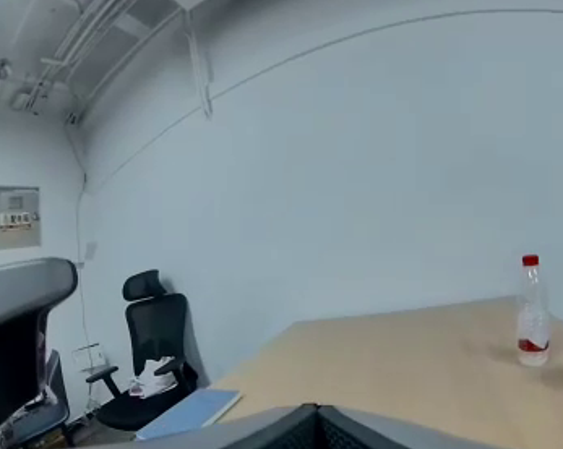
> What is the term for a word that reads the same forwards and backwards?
A palindrome
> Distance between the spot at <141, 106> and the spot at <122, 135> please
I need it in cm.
28.8
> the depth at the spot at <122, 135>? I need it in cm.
186.4
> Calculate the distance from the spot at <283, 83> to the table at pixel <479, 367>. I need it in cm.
139.0
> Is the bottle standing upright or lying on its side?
The bottle is standing upright.
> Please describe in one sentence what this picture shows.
The picture shows a room with pale walls, containing a light wooden table with a red-capped bottle and a flat blue item on it, and a black office chair nearby.
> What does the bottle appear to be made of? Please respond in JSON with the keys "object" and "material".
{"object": "bottle", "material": "clear plastic"}
